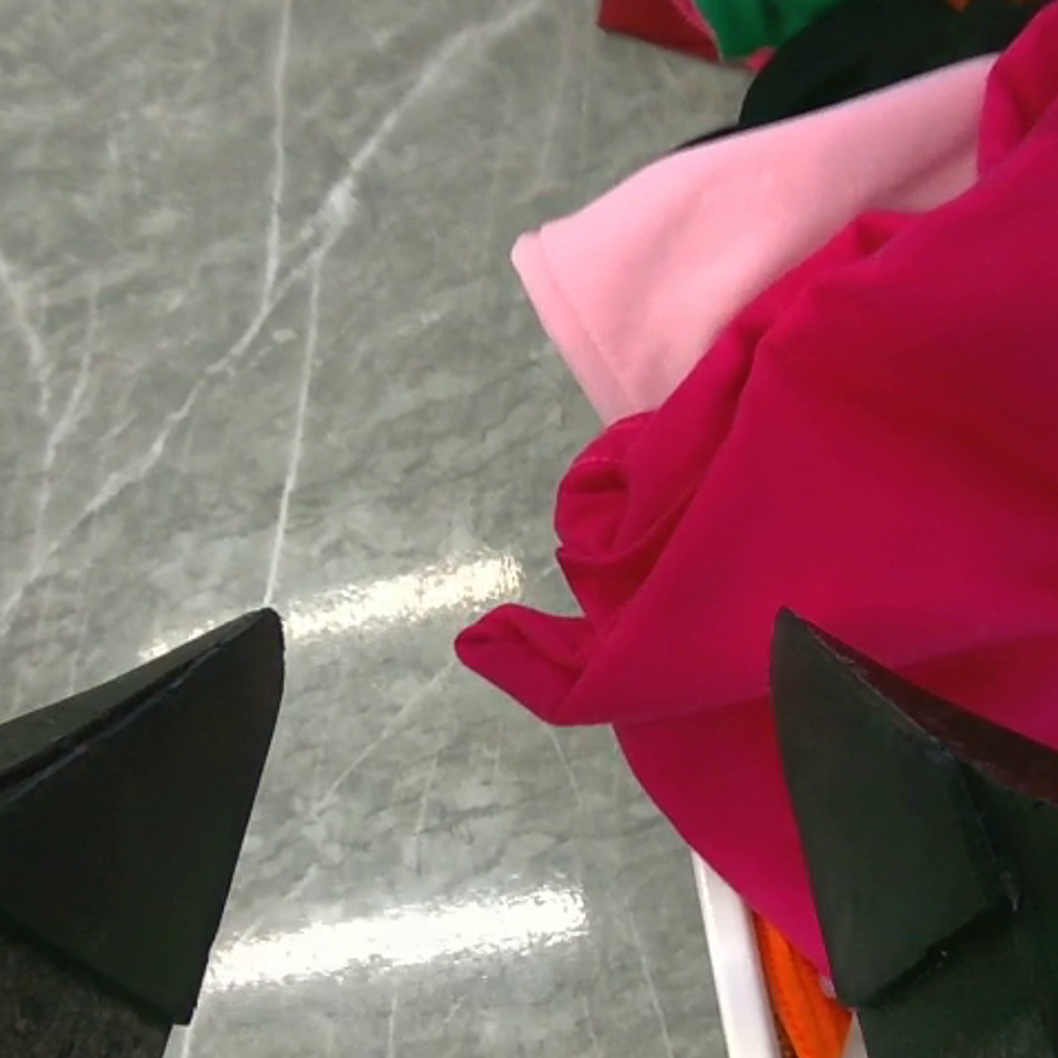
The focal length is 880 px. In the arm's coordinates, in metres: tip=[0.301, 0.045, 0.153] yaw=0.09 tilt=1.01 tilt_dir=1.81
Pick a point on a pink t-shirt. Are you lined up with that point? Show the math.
Pink t-shirt: at (957, 444)
Where the gripper would land if lowered vertically: (561, 636)
Offset right in the image: about 0.076 m
Offset up in the image: about 0.035 m
Image right, in the arm's axes = (cos(yaw), sin(yaw)) = (cos(0.09), sin(0.09)) = (0.996, 0.090)
Image up, in the arm's axes = (-sin(yaw), cos(yaw)) = (-0.090, 0.996)
Move = offset right * image right + offset up * image up = 0.076 * (0.996, 0.090) + 0.035 * (-0.090, 0.996) = (0.073, 0.042) m
Target = tip + move = (0.301, 0.045) + (0.073, 0.042) = (0.374, 0.087) m
Distance to move = sqrt(0.073^2 + 0.042^2) = 0.084 m
Lined up (within 0.02 m)? 0.084 >= 0.02, so no
